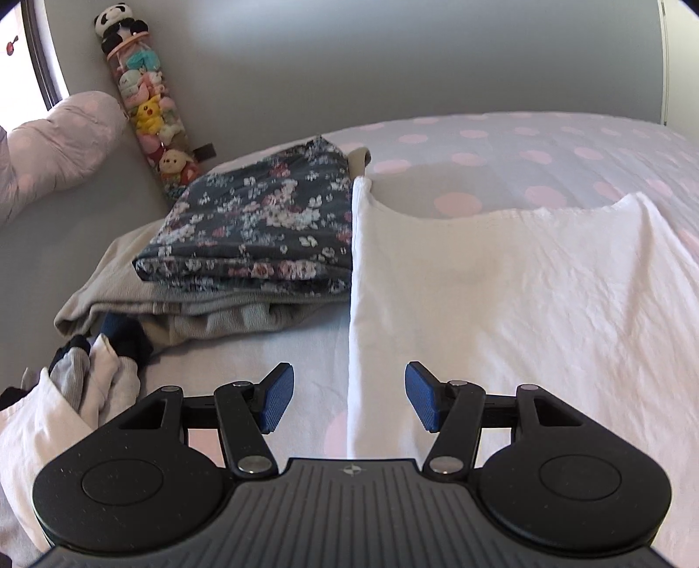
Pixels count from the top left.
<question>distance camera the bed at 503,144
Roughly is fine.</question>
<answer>about 59 centimeters</answer>
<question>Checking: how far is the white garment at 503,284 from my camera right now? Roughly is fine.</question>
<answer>about 32 centimeters</answer>
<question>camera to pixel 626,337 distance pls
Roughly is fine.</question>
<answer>about 23 centimeters</answer>
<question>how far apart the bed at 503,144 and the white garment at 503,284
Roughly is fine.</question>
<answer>about 44 centimeters</answer>
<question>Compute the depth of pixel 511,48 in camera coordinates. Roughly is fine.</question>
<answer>about 112 centimeters</answer>
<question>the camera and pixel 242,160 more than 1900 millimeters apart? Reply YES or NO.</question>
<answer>NO</answer>
